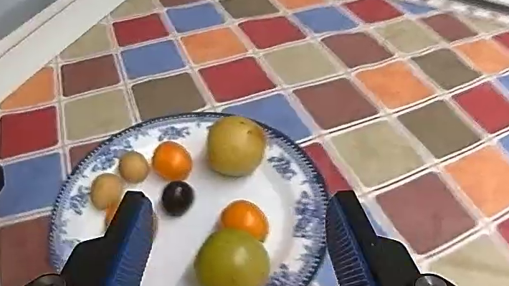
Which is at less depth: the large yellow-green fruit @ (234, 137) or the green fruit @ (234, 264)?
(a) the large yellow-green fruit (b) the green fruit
(b) the green fruit
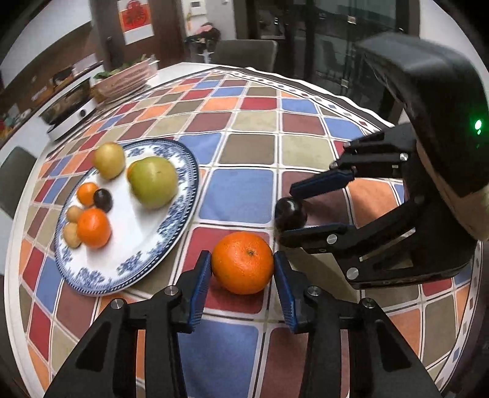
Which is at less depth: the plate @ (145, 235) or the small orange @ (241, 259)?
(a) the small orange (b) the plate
(a) the small orange
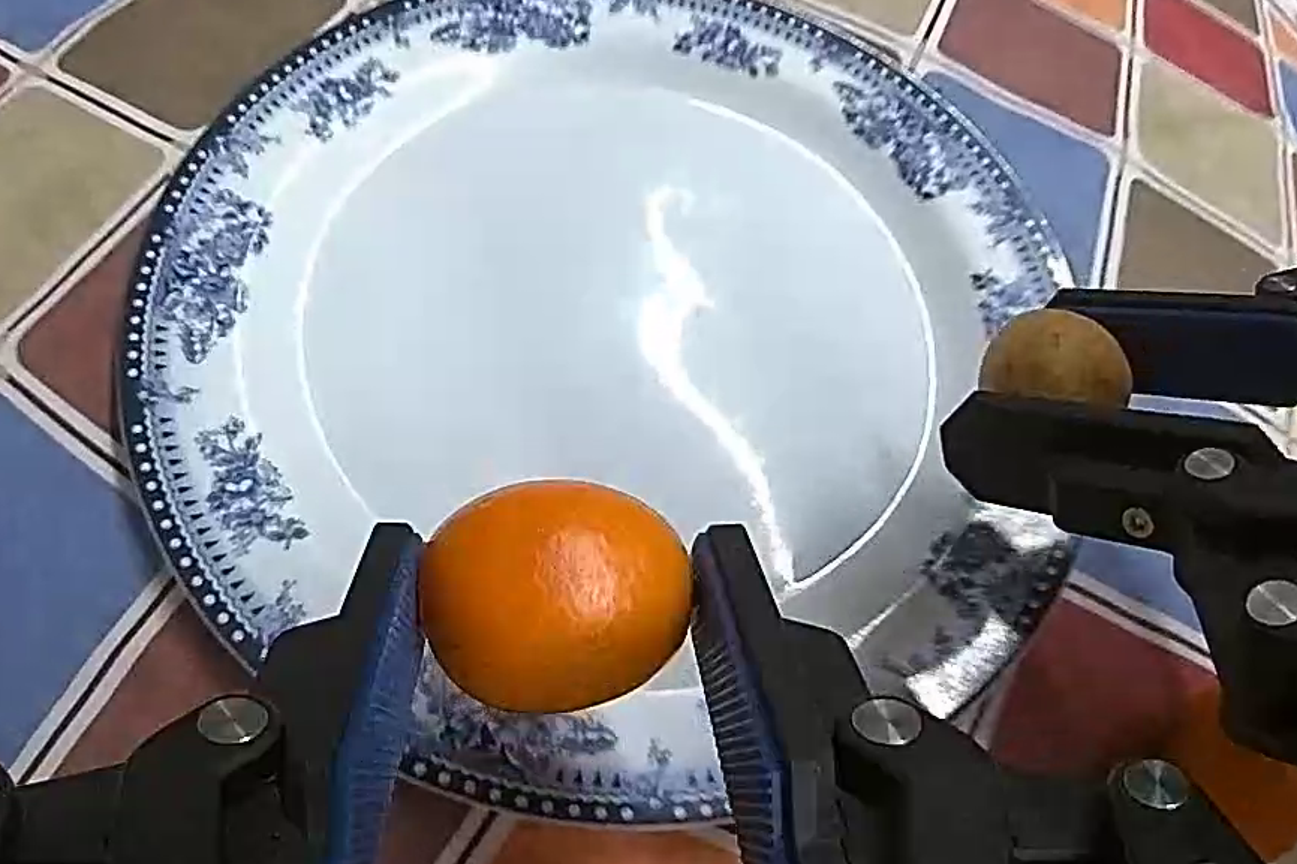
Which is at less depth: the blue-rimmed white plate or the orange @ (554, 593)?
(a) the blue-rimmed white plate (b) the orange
(b) the orange
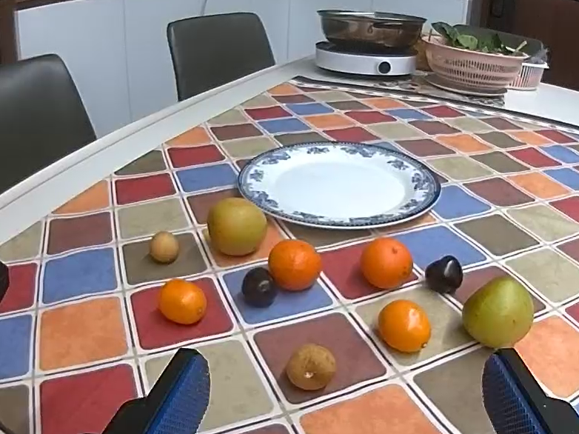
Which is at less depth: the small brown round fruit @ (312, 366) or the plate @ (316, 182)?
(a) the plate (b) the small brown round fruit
(b) the small brown round fruit
